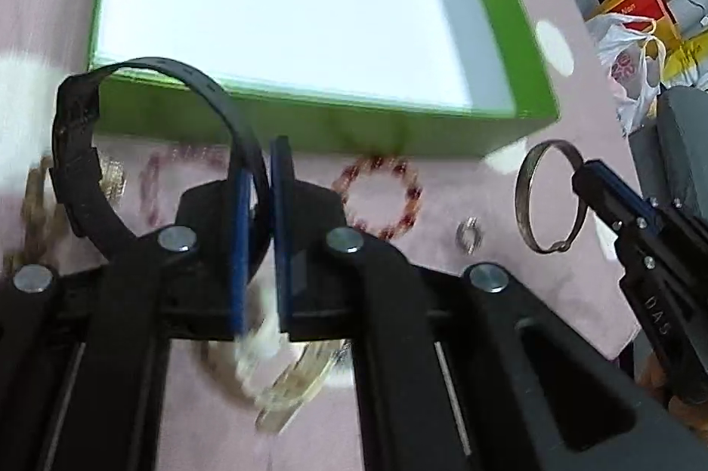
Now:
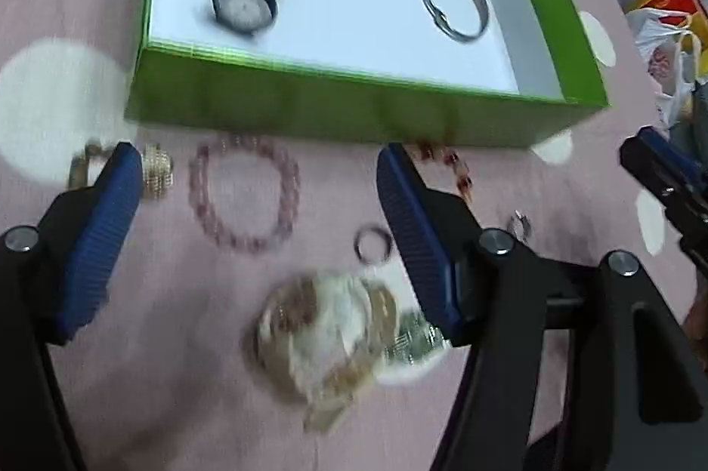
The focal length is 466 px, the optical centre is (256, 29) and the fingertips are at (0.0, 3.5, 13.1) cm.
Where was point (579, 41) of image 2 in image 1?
[533, 54]
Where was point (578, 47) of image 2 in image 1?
[531, 60]
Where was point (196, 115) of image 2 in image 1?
[148, 126]
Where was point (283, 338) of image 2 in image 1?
[229, 342]
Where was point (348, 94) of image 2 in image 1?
[296, 110]
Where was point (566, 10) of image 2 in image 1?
[520, 22]
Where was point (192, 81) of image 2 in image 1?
[142, 96]
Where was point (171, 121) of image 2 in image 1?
[124, 131]
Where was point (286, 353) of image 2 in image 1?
[233, 357]
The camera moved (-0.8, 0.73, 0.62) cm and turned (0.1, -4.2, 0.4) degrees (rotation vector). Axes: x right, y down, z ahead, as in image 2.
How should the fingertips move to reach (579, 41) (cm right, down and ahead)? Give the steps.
Match in image 1: (533, 54)
Lens distortion: large, but it has little effect on this depth
Without the rotation = (533, 54) rotated by (-0.1, 4.2, -0.4) degrees = (582, 54)
Disparity in y = 54 - 41 = 13 px
Pixels from centre = 54 - 29 = 25 px
Depth = (focal length · move down - pixels from centre · move ahead) / disparity = (466 · 0.73 - 25 · 0.62) / 13 = (340.18 - 15.5) / 13 = 324.68 / 13 = 25.0 cm
Right of the camera ≈ 21.1 cm
Down from the camera ≈ 0.8 cm
Offset = (right, down, depth) - fingertips = (21.1, 0.8, 25.0) - (0.0, 3.5, 13.1) = (21.1, -2.7, 11.9) cm
If I closed now, would that point be between the fingertips? no
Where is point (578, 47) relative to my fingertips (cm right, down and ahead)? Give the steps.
Match in image 1: (531, 60)
Lens distortion: large, but it has little effect on this depth
Without the rotation = (531, 60) rotated by (-0.1, 4.2, -0.4) degrees = (579, 60)
Disparity in y = 60 - 47 = 13 px
Pixels from centre = 60 - 29 = 31 px
Depth = (focal length · move down - pixels from centre · move ahead) / disparity = (466 · 0.73 - 31 · 0.62) / 13 = (340.18 - 19.22) / 13 = 320.96 / 13 = 24.7 cm
Right of the camera ≈ 20.7 cm
Down from the camera ≈ 1.2 cm
Offset = (right, down, depth) - fingertips = (20.7, 1.2, 24.7) - (0.0, 3.5, 13.1) = (20.7, -2.3, 11.6) cm
If I closed now, would that point be between the fingertips? no
